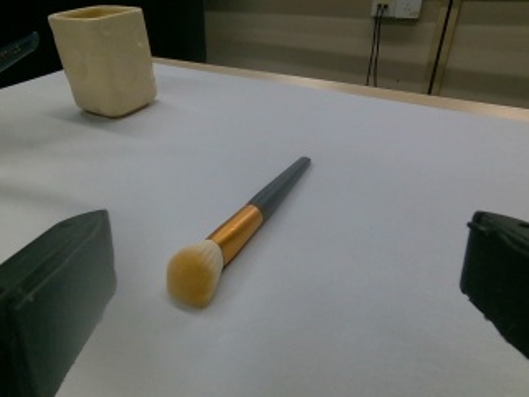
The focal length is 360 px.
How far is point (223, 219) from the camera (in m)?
0.26
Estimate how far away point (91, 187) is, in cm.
30.1
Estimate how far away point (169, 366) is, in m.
0.17
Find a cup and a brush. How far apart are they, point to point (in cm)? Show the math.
Cup: at (100, 32), depth ≈ 36.6 cm
Brush: at (199, 260), depth ≈ 19.1 cm
Gap in the image plane ≈ 24.0 cm
Depth gap = 36.6 − 19.1 = 17.5 cm
Distance = √(gap in the image plane² + depth gap²) = √(24.0² + 17.5²) = 29.7 cm
